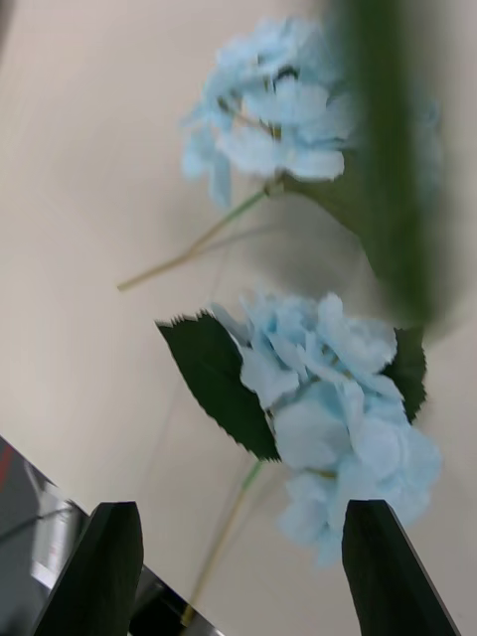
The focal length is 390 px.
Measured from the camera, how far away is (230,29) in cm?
34.1

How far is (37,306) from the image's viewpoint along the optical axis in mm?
435

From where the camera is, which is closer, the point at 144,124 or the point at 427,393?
the point at 427,393

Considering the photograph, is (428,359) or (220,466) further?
(220,466)

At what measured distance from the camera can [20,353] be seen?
0.444 metres

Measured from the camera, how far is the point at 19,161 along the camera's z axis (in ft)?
1.549

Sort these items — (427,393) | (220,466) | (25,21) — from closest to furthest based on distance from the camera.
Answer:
(427,393)
(220,466)
(25,21)

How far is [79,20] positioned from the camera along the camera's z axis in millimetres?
439

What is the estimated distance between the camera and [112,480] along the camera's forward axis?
0.365 m

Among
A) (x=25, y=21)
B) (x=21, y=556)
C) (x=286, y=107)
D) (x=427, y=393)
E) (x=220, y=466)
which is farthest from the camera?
(x=21, y=556)

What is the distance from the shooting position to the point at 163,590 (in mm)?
641

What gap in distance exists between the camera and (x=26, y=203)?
1.507ft

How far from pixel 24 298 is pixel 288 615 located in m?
0.404

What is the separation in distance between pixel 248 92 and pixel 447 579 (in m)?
0.308

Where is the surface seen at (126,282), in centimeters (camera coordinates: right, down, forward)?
(-10.2, -3.5, 37.4)

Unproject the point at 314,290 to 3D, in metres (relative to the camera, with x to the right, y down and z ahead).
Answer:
(0.059, -0.021, 0.287)

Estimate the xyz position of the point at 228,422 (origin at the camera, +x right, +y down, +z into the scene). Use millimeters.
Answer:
(-3, 50, 187)

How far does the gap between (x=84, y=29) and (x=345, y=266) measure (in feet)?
1.347

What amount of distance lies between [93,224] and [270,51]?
0.255 metres

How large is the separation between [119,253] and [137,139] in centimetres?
11.4

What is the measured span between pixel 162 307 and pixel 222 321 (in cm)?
13.8

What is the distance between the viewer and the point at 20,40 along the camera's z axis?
1.610ft

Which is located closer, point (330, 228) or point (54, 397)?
point (330, 228)
